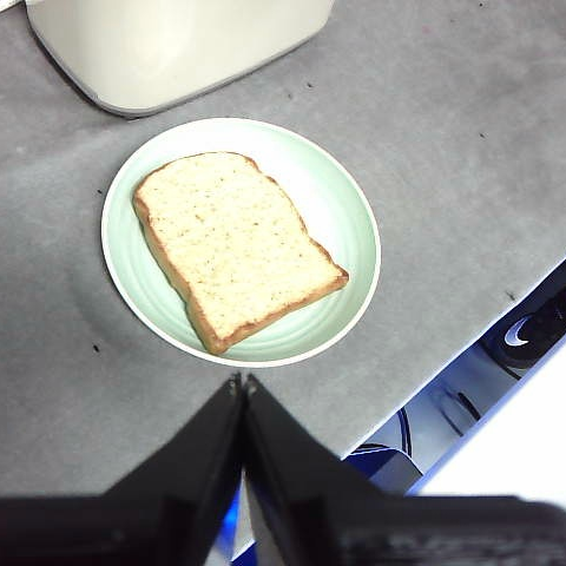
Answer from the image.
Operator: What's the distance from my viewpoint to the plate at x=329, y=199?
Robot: Its depth is about 42 cm.
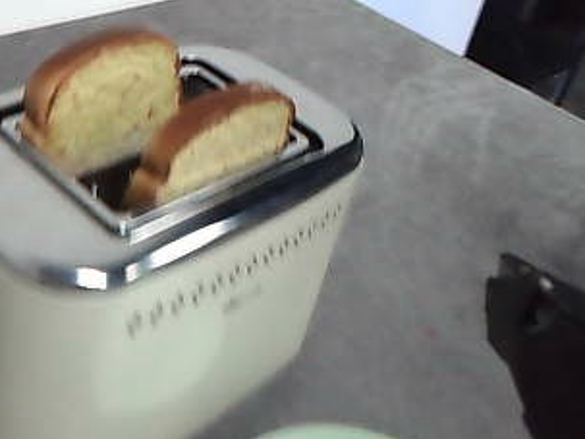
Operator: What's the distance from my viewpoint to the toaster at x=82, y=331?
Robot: Its depth is about 39 cm.
